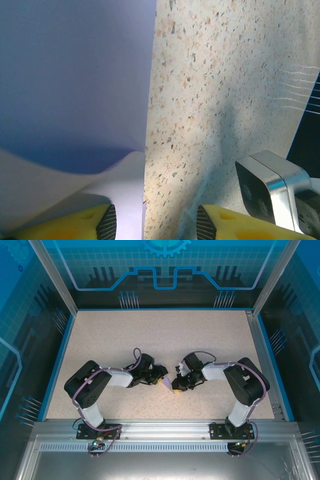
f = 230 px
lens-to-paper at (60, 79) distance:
6 cm
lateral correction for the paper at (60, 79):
3 cm to the left
